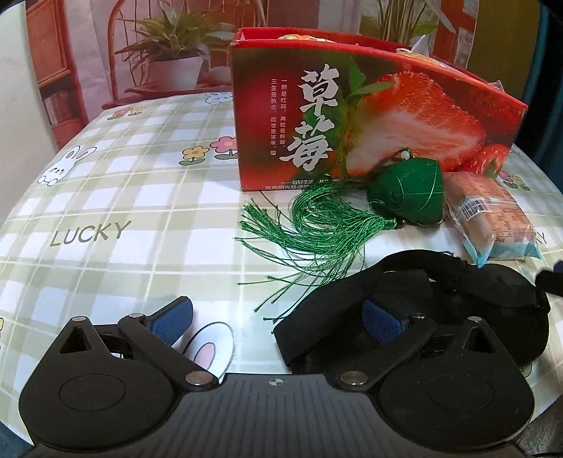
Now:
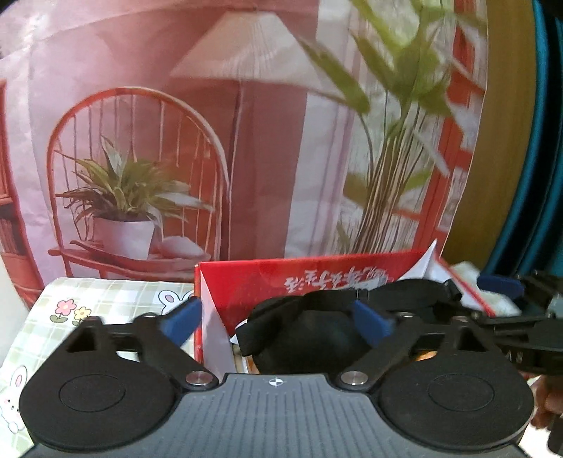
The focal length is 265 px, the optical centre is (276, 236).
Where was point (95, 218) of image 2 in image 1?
[151, 63]
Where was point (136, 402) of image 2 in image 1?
on the gripper
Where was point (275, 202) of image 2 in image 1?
hidden
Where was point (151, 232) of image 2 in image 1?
[200, 65]
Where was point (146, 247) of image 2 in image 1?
[195, 78]
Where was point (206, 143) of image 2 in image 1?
out of view
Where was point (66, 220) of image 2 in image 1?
[123, 72]
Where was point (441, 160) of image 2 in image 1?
[444, 17]
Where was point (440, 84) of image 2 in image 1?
out of view
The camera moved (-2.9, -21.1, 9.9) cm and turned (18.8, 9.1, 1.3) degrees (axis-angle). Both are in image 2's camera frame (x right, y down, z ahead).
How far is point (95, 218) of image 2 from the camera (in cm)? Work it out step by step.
Match in image 1: (151, 63)
Lens distortion: too large to triangulate
Estimated depth ≈ 44.8 cm
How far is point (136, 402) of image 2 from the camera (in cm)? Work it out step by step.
Match in image 1: it moves with the camera, so can't triangulate
Estimated depth ≈ 4.5 cm
